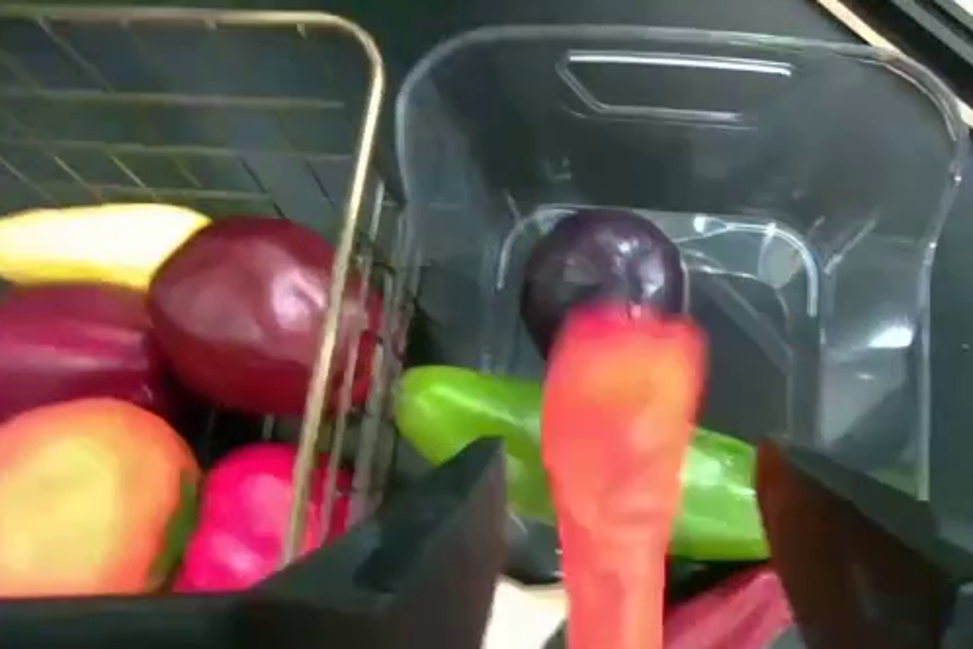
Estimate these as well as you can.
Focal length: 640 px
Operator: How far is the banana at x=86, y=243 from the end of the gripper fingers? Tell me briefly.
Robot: From the fingertips, the distance to the banana at x=86, y=243 comes to 27.9 centimetres.
